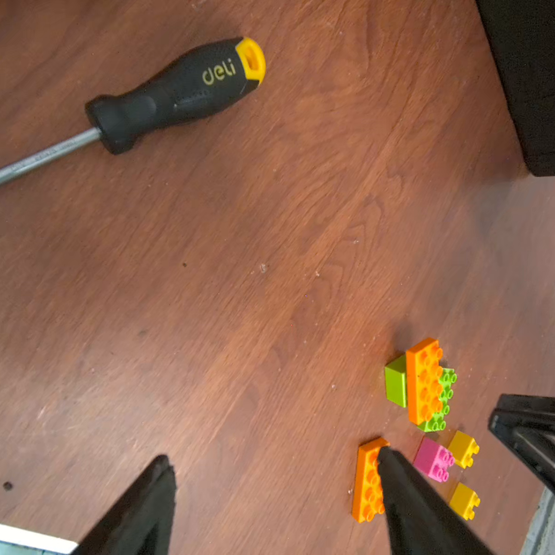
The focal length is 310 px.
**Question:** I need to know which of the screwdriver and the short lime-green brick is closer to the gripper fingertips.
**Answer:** the screwdriver

